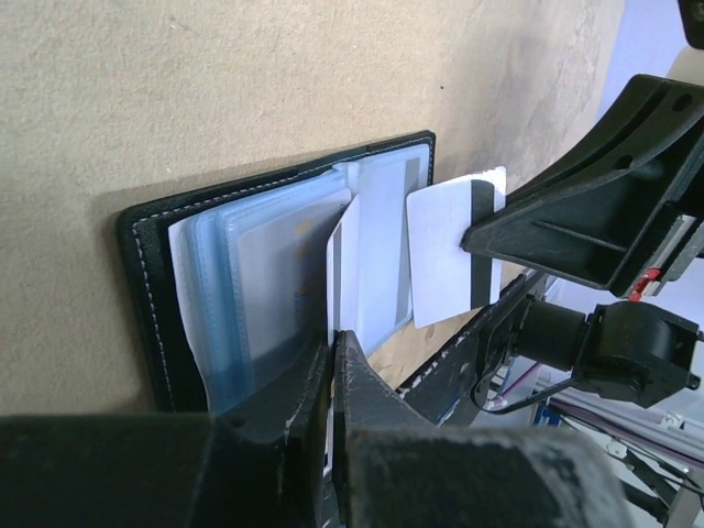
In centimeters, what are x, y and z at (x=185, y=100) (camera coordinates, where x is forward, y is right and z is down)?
(10.5, -4.3, -4.1)

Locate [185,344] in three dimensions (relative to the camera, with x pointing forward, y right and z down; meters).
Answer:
(0.115, -0.047, 0.021)

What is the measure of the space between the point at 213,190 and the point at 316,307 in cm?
5.8

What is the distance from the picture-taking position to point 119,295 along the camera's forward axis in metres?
0.105

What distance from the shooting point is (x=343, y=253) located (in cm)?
15.5

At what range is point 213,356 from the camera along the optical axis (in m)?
0.121

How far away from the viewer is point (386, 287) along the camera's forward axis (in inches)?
8.07

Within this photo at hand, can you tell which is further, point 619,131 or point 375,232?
point 619,131

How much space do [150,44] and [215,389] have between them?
9.1cm

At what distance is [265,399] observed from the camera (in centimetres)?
8.5

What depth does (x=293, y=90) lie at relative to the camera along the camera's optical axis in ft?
0.435

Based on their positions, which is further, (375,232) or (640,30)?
(640,30)

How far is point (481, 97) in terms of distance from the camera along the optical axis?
250 mm

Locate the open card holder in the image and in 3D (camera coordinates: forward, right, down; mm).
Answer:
(144,276), at (102, -51, 2)

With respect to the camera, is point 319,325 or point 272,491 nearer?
point 272,491

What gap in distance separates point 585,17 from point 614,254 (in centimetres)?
29.5

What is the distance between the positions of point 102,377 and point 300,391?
56mm

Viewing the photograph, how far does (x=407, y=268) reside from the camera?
0.711ft
